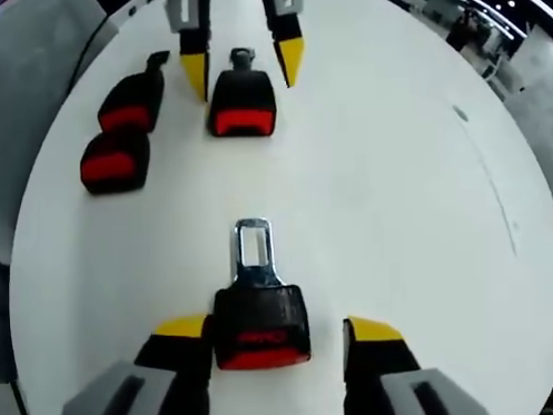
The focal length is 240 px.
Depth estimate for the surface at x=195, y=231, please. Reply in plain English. The surface at x=195, y=231 appears at a camera distance of 14.7 cm.
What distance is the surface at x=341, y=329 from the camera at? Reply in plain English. The surface at x=341, y=329 lies at roughly 13.5 cm from the camera.
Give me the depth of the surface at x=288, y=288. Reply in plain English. The surface at x=288, y=288 has a depth from the camera of 11.8 cm.
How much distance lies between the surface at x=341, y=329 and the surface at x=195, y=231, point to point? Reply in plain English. A string stretched from the surface at x=341, y=329 to the surface at x=195, y=231 would measure 11.6 cm.
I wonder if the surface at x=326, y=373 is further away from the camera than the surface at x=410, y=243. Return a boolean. False
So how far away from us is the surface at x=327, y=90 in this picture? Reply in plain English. From the viewpoint of this photo, the surface at x=327, y=90 is 23.5 cm away.
